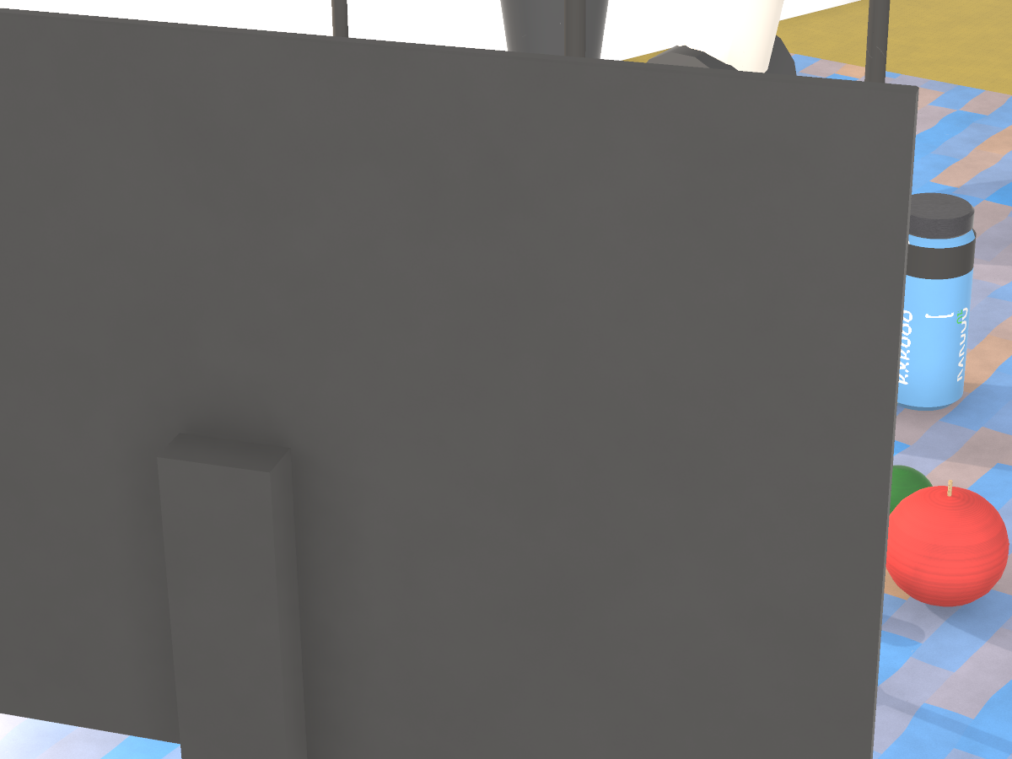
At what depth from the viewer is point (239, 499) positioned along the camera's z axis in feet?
3.546

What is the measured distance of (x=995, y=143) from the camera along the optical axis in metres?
2.248

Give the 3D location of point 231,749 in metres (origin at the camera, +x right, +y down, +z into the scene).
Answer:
(-0.131, 0.177, 1.144)

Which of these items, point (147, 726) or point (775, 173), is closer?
point (775, 173)

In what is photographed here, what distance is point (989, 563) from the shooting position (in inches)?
57.59

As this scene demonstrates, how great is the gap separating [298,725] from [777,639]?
24.2cm

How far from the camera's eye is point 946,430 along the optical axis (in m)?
1.716

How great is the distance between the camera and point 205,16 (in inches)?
172.02

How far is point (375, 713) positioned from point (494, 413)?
0.588 ft

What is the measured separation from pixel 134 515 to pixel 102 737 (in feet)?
0.934

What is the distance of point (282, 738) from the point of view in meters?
1.132

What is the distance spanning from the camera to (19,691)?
120.3 cm

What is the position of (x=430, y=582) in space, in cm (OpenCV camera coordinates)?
(-3.5, 9.3, 110.2)

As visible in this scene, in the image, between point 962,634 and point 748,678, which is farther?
point 962,634

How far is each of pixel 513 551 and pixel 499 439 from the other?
0.056 m

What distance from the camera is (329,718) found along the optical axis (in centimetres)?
115.3

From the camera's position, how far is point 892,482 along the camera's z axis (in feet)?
5.074

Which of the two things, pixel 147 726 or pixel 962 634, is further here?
pixel 962 634

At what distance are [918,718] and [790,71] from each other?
756 millimetres

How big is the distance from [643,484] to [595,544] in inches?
1.56

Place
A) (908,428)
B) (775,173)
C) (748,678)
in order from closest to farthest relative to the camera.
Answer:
(775,173) < (748,678) < (908,428)

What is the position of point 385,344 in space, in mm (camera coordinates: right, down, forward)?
(-53, -15, 1055)

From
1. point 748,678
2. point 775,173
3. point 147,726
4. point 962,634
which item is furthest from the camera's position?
point 962,634
